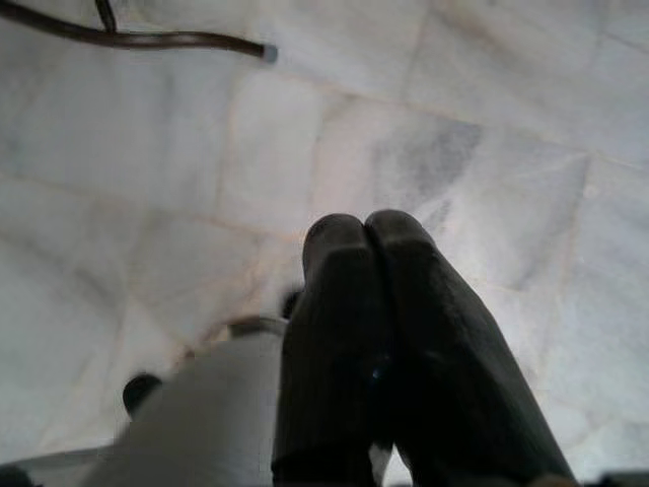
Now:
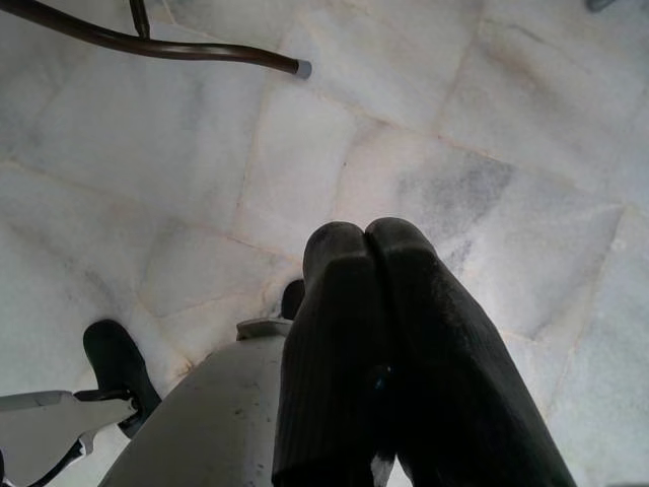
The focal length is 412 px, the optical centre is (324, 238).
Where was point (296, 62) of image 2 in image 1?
[262, 46]
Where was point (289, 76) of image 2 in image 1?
[256, 60]
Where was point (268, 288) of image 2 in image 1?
[256, 268]
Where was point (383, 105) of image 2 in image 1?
[350, 79]
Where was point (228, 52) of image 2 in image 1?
[194, 39]
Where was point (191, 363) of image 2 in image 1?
[187, 348]
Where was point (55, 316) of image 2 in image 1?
[49, 316]
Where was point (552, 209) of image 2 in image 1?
[523, 163]
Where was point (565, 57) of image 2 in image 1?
[518, 17]
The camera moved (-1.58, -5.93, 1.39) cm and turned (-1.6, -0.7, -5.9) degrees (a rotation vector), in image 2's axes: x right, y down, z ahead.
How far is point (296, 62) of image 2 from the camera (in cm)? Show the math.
Match in image 1: (262, 46)
Lens distortion: small
Without the rotation = (262, 46) rotated by (1.6, 0.7, 5.9) degrees = (287, 27)
Shift in y = 27 - 62 = -35 px
Pixels from centre = 27 - 238 = -211 px
Depth = (focal length * move down - pixels from centre * move ahead) / shift = (412 * (-5.93) - (-211) * 1.39) / (-35) = (-2443.16 - (-293.29)) / (-35) = -2149.87 / (-35) = 61.4 cm
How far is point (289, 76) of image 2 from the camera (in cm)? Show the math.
Match in image 1: (256, 60)
Lens distortion: small
Without the rotation = (256, 60) rotated by (1.6, 0.7, 5.9) degrees = (280, 41)
Shift in y = 41 - 76 = -35 px
Pixels from centre = 41 - 238 = -197 px
Depth = (focal length * move down - pixels from centre * move ahead) / shift = (412 * (-5.93) - (-197) * 1.39) / (-35) = (-2443.16 - (-273.83)) / (-35) = -2169.33 / (-35) = 62.0 cm
